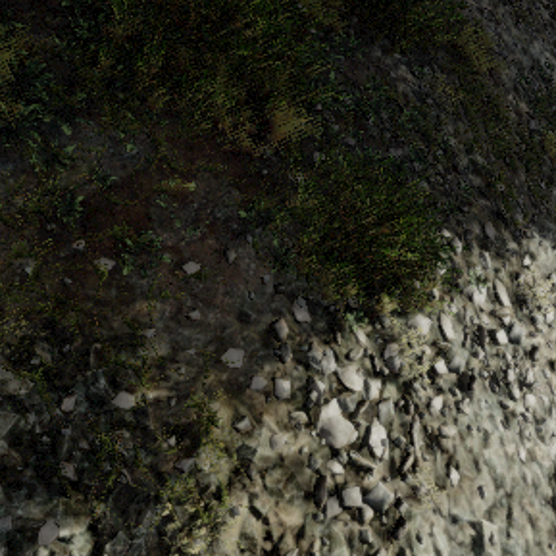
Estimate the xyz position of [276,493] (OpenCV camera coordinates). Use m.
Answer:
(-0.01, 1.36, 4.07)

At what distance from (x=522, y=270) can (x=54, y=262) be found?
4623 millimetres

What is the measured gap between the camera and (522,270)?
20.8 feet

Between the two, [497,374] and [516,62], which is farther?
[516,62]

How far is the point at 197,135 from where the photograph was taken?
4580 mm

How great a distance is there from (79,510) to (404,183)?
3853 mm

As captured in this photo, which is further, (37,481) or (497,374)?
(497,374)

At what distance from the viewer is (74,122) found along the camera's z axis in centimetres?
428

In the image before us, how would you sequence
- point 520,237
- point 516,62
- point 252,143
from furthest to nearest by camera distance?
1. point 516,62
2. point 520,237
3. point 252,143

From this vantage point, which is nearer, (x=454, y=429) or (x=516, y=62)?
(x=454, y=429)

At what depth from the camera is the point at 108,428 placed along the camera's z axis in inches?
148

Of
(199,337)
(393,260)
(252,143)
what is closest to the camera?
(199,337)

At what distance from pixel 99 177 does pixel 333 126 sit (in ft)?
7.37

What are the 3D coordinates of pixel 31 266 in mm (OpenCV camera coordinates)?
(-1525, -90, 3846)

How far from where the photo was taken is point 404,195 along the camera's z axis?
17.3 feet

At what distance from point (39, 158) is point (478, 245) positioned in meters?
4.11

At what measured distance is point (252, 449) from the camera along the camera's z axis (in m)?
4.08

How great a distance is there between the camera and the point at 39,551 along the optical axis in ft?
11.1

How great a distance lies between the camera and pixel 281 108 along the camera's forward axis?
473cm

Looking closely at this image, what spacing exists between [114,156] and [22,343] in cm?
142

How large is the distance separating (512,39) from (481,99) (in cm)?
193

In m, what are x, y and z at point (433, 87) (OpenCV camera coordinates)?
(1.76, -2.18, 6.77)

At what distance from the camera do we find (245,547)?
3.89 meters
